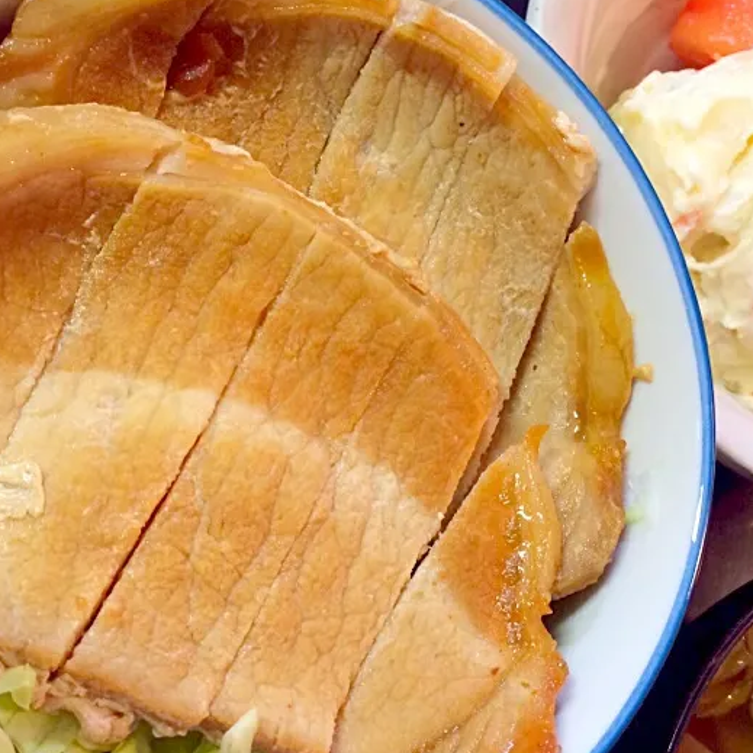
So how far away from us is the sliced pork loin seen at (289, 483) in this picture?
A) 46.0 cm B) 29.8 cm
B

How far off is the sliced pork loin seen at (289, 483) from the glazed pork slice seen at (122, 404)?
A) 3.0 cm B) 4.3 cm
A

